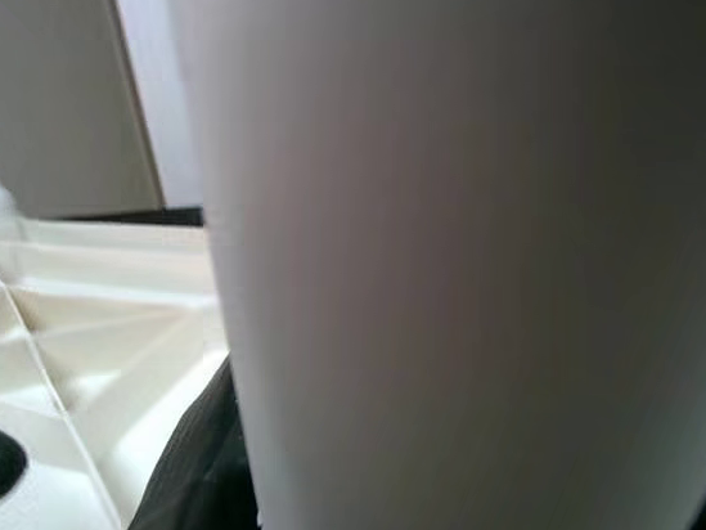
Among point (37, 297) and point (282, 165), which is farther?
point (37, 297)

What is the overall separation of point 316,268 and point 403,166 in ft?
0.044

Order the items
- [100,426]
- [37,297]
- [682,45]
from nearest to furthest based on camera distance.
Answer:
[682,45] → [100,426] → [37,297]

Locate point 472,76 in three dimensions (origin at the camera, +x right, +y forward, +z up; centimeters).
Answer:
(0.9, 4.0, 1.5)

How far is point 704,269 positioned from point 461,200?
0.076 ft

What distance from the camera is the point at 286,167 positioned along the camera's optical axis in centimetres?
4.9

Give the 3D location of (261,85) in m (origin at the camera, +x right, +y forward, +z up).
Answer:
(-0.008, 0.048, 0.017)

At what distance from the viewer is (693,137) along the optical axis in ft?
0.132

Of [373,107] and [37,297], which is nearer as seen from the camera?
[373,107]

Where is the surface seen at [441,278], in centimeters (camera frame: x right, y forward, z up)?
(0.8, 4.7, -0.1)

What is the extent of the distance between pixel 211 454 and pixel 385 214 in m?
0.037

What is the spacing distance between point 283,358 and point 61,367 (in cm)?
31.8

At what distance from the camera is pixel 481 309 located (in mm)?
47

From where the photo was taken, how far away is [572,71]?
3.8 cm

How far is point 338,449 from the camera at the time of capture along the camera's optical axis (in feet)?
0.188

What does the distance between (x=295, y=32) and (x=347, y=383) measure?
0.111 ft

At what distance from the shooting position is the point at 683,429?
0.054m

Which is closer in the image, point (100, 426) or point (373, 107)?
point (373, 107)

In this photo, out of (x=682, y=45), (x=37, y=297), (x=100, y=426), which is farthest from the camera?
(x=37, y=297)

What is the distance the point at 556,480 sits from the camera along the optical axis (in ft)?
0.178

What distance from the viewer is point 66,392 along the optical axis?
299 millimetres

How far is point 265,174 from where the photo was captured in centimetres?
5.1
